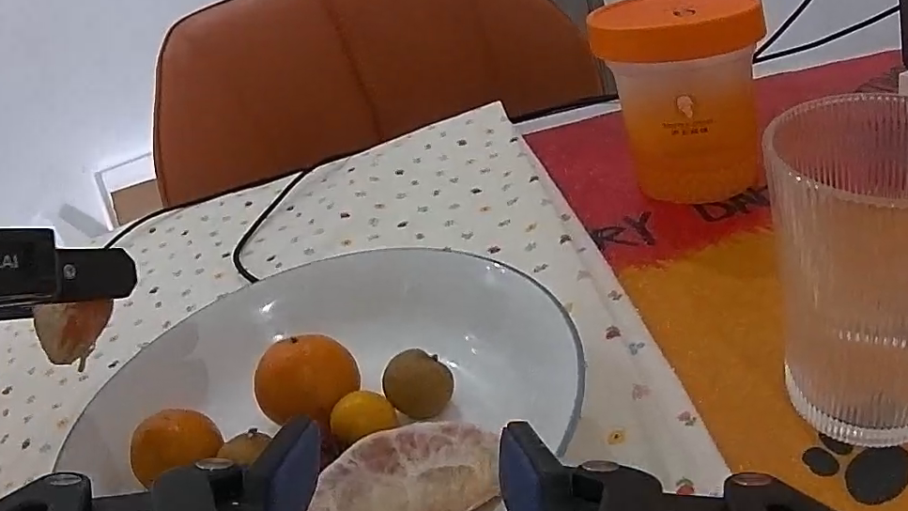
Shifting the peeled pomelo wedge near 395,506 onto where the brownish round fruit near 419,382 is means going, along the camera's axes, 0.008 m right, 0.033 m up and 0.046 m forward.
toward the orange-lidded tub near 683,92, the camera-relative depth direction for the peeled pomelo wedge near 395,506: farther
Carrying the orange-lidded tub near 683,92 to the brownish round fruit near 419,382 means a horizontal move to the left in the frame.
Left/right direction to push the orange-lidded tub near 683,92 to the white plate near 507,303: left.
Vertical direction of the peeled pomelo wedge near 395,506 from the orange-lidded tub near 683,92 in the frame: down
